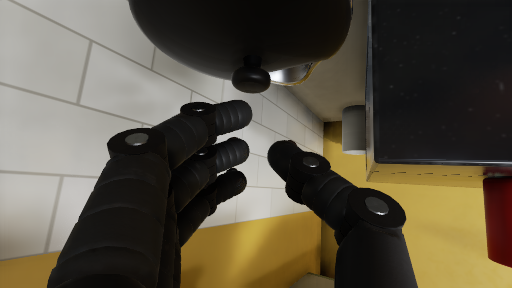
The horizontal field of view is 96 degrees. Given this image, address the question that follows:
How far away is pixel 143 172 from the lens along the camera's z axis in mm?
63

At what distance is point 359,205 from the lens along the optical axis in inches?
3.48

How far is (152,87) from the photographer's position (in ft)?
1.07

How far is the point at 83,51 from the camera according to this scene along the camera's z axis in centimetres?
25.7

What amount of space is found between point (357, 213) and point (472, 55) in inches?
9.37

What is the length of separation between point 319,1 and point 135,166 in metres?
0.10

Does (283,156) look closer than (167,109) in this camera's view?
Yes

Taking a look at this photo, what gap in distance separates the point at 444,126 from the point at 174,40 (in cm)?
24.1

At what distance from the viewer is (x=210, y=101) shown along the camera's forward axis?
426 mm

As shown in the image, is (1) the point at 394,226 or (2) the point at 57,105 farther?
(2) the point at 57,105

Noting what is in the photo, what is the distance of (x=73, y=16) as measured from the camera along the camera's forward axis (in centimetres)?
25.0

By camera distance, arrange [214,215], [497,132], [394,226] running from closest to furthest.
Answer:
[394,226] < [497,132] < [214,215]

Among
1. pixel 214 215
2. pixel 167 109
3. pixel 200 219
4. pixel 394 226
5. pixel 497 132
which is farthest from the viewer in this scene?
pixel 214 215

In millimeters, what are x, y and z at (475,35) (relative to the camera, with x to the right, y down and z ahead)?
(207, -103, 219)

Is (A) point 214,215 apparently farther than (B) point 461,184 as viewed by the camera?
No

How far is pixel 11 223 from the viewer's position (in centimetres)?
20.6

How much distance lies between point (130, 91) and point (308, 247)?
0.78 meters

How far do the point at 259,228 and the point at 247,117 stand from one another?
0.49 meters

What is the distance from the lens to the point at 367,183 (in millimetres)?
904

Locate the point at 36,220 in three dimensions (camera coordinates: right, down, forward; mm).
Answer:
(-208, 72, 220)

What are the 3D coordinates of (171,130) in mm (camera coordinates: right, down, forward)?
(-31, -5, 85)

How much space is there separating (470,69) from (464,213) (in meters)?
0.76

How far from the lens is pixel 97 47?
0.883 feet
